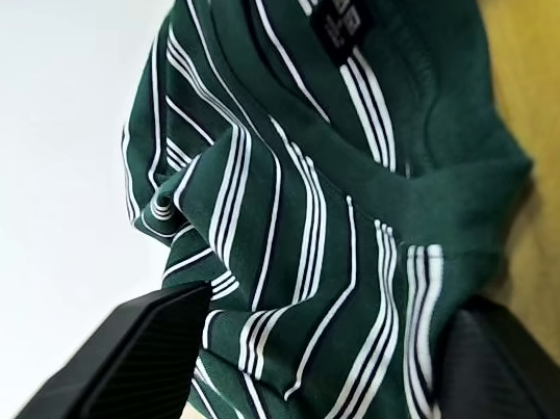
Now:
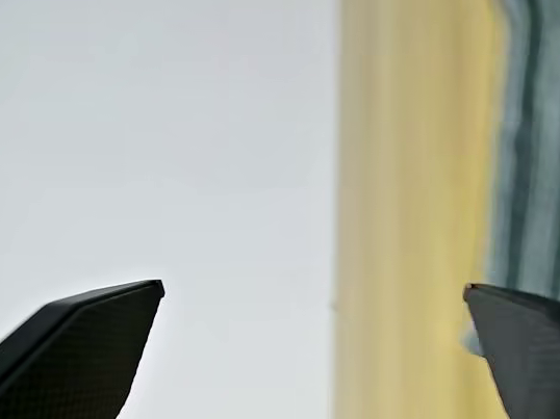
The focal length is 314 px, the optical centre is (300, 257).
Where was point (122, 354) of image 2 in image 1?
on the gripper
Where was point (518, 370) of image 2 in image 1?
on the gripper
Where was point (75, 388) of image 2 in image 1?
on the gripper
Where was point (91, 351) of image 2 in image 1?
on the gripper
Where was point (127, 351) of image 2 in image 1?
on the gripper
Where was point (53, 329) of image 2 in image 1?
on the gripper
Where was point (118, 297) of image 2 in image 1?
on the gripper
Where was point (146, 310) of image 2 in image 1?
on the gripper
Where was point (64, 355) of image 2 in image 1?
on the gripper
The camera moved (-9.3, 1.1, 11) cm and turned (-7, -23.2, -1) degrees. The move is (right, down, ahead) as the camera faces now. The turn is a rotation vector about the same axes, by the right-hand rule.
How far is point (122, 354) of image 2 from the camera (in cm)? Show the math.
Match in image 1: it moves with the camera, so can't triangulate
Estimated depth ≈ 7.9 cm
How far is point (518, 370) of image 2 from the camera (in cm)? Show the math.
Match in image 1: it moves with the camera, so can't triangulate
Estimated depth ≈ 7.1 cm
